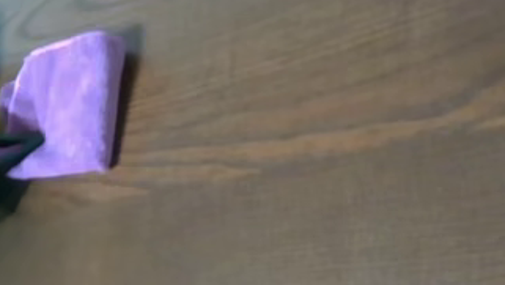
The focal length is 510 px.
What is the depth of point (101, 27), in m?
0.532
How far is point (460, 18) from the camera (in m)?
0.309
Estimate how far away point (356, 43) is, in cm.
34.5
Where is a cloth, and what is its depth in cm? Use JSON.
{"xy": [71, 106], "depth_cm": 46.8}
